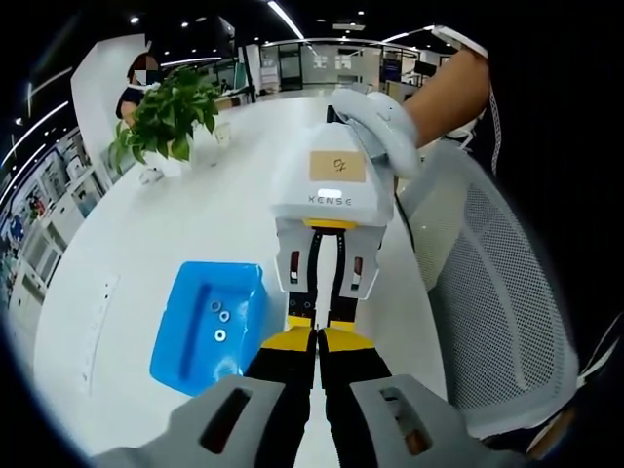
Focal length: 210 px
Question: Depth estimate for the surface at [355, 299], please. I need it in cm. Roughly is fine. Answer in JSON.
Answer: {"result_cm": 16}

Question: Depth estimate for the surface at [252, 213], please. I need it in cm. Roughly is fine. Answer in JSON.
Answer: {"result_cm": 39}

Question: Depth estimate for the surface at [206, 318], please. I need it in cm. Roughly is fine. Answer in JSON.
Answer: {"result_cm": 24}

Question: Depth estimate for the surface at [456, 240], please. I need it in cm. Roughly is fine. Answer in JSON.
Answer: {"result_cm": 28}

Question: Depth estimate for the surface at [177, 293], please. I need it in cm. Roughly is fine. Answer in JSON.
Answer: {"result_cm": 22}

